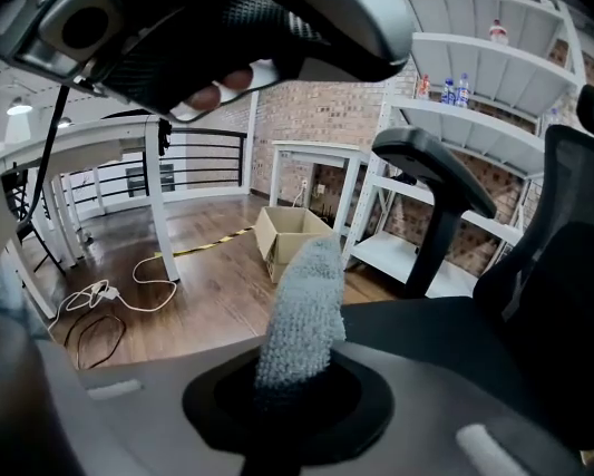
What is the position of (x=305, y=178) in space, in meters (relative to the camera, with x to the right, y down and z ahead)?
(0.106, -0.710, 1.973)

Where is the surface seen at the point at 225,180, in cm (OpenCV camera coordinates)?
(-112.5, -93.1, 250.5)

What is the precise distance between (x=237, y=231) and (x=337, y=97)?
65.13 inches

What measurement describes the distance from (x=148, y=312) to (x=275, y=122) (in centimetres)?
249.3

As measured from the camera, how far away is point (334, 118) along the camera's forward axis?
5.006ft

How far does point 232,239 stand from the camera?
1.255m

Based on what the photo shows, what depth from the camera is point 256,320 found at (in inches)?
25.64

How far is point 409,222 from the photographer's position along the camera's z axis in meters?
1.263

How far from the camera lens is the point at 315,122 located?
1688 millimetres

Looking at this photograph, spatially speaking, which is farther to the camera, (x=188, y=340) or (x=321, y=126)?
(x=321, y=126)

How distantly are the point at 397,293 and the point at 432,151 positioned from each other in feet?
3.524

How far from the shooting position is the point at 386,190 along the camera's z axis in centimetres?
130.6

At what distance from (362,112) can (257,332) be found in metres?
1.871

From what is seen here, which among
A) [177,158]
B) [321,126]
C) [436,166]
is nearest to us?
[436,166]

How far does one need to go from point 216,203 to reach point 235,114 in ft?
6.420

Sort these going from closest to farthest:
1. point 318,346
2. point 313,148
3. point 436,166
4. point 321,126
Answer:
point 318,346 < point 436,166 < point 313,148 < point 321,126

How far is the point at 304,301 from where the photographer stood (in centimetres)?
7.9

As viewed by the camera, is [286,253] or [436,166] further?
[286,253]

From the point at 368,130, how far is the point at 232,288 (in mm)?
1661

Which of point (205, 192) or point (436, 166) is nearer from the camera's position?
point (436, 166)

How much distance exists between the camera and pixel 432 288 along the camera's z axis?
722 millimetres

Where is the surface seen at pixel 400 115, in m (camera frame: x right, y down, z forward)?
(0.642, -0.778, 0.838)

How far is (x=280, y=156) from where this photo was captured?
4.647ft
